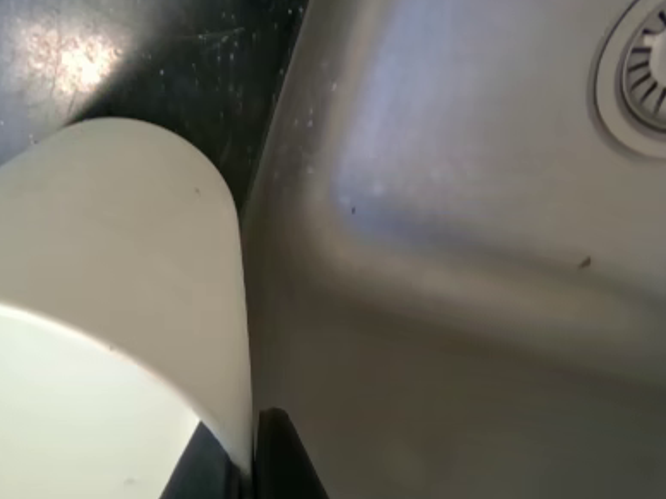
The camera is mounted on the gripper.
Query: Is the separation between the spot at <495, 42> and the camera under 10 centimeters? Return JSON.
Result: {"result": false}
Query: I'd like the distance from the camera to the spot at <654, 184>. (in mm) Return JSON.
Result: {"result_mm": 376}
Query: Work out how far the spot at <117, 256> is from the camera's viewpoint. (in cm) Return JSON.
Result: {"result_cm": 8.2}
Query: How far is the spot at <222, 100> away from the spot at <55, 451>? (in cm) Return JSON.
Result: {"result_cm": 8.9}
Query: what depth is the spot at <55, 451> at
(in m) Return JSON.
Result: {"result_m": 0.113}
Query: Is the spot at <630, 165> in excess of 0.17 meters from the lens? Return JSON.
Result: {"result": true}
